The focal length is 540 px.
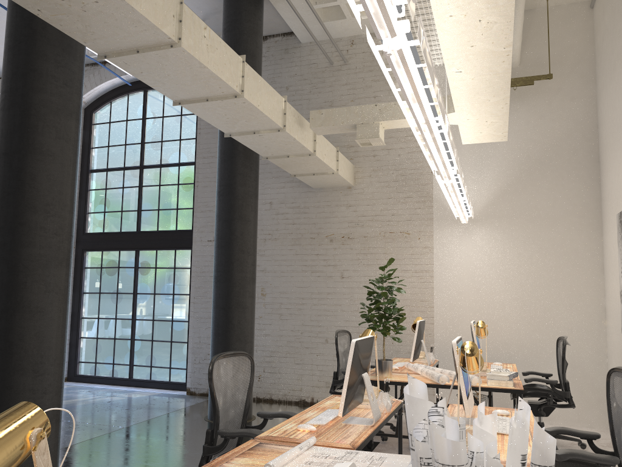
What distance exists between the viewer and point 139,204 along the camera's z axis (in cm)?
900

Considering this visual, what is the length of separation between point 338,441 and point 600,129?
217 inches

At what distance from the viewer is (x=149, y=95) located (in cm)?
921

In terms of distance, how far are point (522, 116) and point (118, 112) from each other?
6600mm

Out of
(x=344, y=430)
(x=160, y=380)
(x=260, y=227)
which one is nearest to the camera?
(x=344, y=430)

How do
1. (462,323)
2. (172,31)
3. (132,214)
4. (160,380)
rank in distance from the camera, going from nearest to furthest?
1. (172,31)
2. (462,323)
3. (160,380)
4. (132,214)

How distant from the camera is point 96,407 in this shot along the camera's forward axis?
22.8 feet

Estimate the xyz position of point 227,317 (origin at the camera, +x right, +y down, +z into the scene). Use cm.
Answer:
(-98, 89, 635)

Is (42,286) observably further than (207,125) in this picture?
No

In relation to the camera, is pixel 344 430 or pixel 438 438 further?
pixel 344 430

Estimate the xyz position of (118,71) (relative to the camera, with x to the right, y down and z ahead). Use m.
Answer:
(-3.25, -2.87, 9.07)

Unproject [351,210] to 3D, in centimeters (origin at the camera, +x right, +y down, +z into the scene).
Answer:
(56, -43, 747)

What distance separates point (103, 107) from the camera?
9.51 metres

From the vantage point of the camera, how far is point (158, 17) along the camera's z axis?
3.18 meters

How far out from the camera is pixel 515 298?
666 cm

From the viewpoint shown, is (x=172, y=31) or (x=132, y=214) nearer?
(x=172, y=31)

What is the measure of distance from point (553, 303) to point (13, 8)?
619cm

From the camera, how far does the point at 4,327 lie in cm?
344

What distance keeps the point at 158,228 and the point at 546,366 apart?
610 centimetres

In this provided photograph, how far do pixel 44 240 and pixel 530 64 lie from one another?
20.0ft

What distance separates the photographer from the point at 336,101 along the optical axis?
772 cm

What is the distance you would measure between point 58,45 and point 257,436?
116 inches

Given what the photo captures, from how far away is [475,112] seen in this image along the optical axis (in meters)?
4.78
